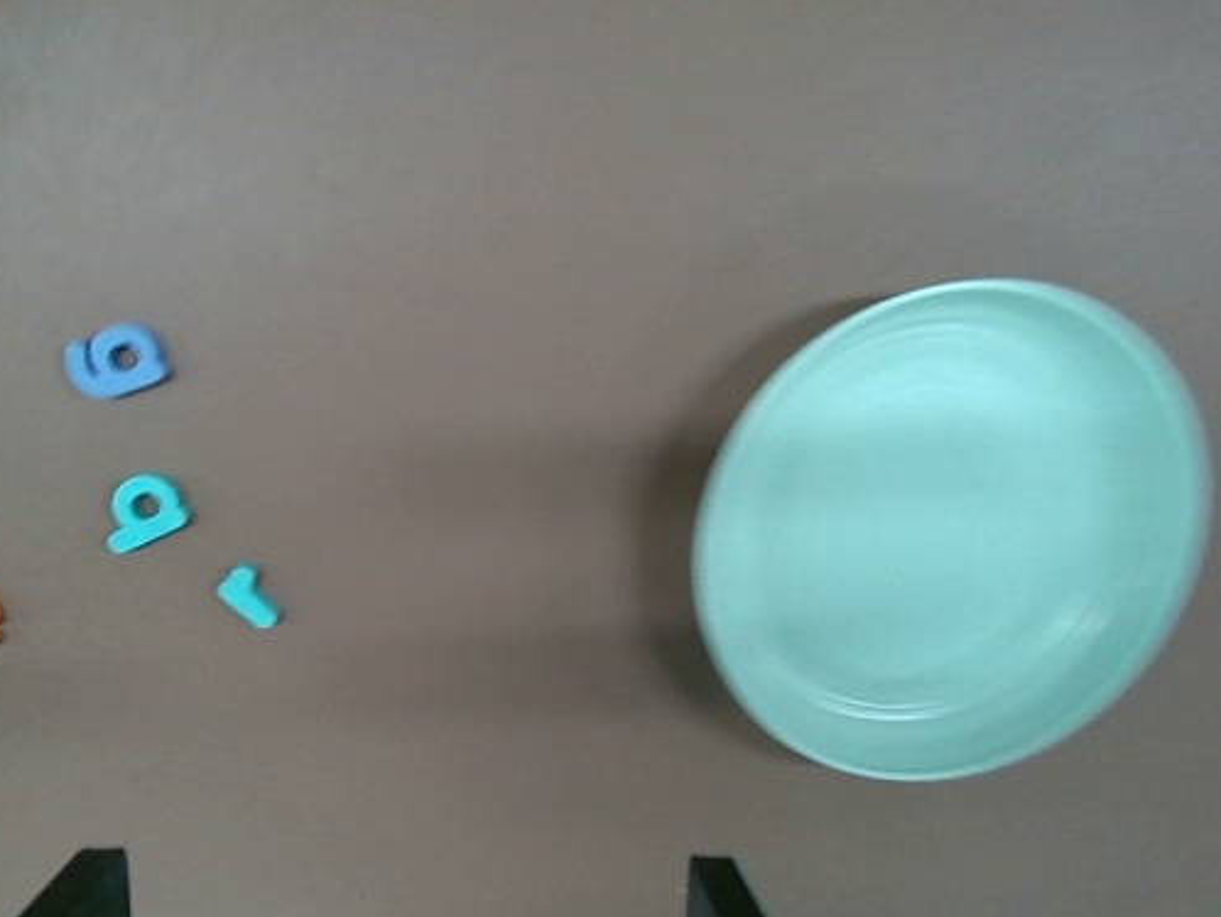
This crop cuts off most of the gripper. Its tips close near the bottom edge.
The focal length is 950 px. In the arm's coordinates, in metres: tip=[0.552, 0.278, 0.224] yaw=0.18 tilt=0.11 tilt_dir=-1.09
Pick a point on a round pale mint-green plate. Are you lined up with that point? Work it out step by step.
Round pale mint-green plate: at (954, 513)
Where the gripper would land: (428, 558)
Offset right in the image ≈ 0.211 m
Offset up in the image ≈ 0.015 m
Image right, in the arm's axes = (cos(yaw), sin(yaw)) = (cos(0.18), sin(0.18)) = (0.984, 0.179)
Image up, in the arm's axes = (-sin(yaw), cos(yaw)) = (-0.179, 0.984)
Move = offset right · image right + offset up · image up = 0.211 · (0.984, 0.179) + 0.015 · (-0.179, 0.984) = (0.205, 0.053) m
Goal = tip + move = (0.552, 0.278) + (0.205, 0.053) = (0.757, 0.331) m
Length of the move = √(0.205² + 0.053²) = 0.212 m
Lined up (within 0.02 m)? 0.212 ≥ 0.02, so no
